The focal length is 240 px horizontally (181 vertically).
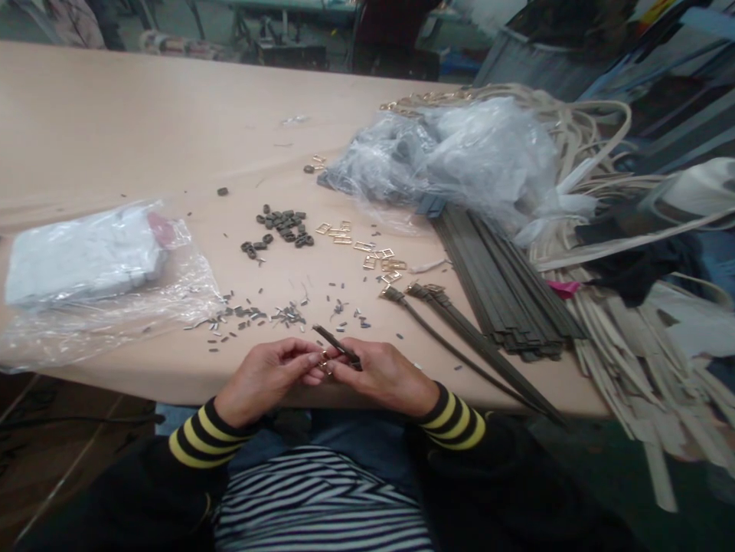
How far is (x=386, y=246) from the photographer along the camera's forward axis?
421 millimetres

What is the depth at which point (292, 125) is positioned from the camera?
596 mm

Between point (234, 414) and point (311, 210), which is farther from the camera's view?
point (311, 210)

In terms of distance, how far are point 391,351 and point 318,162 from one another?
522mm

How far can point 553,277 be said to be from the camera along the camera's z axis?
406 mm

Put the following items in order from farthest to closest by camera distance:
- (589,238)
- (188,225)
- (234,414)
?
(589,238)
(188,225)
(234,414)

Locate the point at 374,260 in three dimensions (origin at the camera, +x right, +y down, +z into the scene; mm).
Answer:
(8, -31, 392)

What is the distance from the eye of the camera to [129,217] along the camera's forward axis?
28.4 centimetres

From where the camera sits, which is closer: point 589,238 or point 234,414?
point 234,414

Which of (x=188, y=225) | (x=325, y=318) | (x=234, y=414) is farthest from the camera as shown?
(x=188, y=225)

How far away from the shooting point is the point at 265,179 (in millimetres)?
458

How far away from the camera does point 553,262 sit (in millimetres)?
402

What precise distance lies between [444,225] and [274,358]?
38.9 centimetres

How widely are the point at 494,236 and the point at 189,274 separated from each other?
1.548 ft

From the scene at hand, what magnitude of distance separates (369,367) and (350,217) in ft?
1.08

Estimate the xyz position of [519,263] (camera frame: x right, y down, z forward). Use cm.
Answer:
(21.4, -2.3, 41.1)

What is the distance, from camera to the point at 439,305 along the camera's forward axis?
14.18 inches

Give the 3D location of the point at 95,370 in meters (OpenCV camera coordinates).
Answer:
(-0.309, 0.144, 0.217)

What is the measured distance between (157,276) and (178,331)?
0.12m

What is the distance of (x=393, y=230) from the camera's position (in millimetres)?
437

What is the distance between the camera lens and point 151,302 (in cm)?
26.3

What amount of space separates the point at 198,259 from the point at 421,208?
1.256ft
